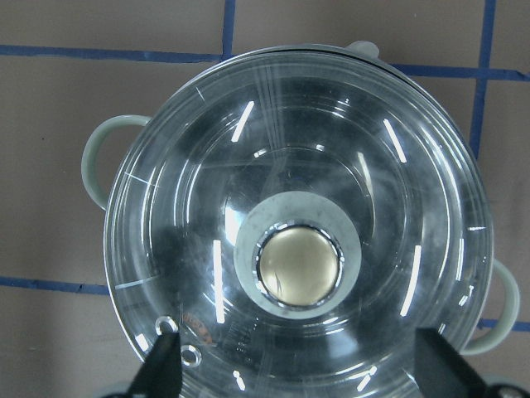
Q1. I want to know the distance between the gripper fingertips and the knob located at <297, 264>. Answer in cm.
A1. 3.6 cm.

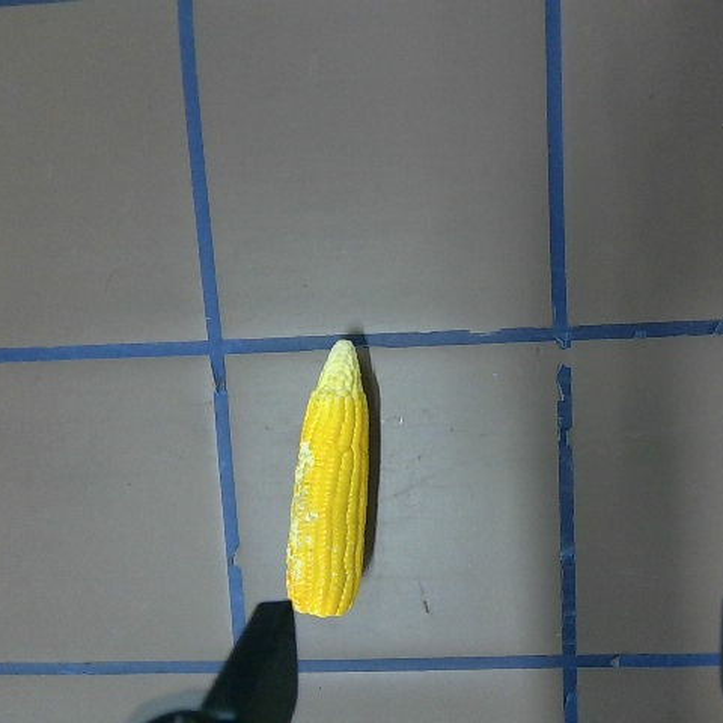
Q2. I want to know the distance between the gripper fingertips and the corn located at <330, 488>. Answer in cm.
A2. 30.2 cm.

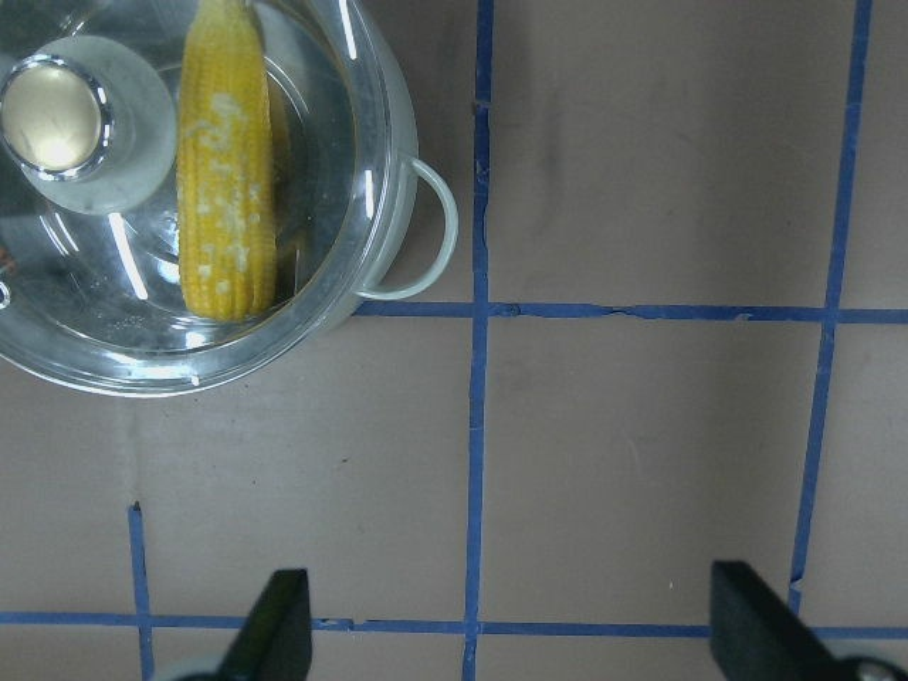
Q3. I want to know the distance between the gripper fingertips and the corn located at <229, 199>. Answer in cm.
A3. 26.1 cm.

